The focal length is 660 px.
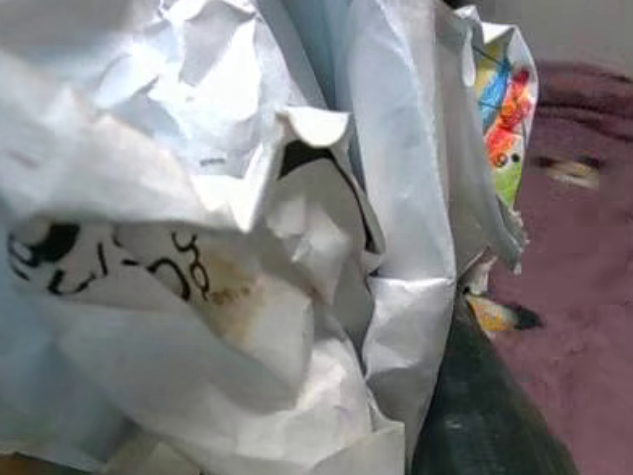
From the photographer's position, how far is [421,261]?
0.207 ft

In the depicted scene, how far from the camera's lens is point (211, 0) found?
0.069 m

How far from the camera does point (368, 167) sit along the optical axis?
0.219 ft

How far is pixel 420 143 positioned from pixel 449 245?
1.0 cm

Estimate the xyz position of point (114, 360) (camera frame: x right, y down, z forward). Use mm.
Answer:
(-18, 11, 59)

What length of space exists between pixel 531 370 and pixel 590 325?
116mm

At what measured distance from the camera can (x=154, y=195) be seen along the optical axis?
0.055 metres

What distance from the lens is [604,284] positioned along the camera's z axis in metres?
0.798

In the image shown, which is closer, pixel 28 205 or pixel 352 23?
pixel 28 205

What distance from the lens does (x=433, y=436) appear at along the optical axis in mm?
60

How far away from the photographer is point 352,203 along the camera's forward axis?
6.1 cm

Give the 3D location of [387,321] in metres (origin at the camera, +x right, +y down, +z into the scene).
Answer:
(0.007, 0.008, 0.062)

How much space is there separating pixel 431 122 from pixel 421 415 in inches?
1.12

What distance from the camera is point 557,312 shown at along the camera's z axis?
75.8 centimetres

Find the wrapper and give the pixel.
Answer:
(201, 216)

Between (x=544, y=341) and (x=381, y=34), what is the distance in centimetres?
69.8
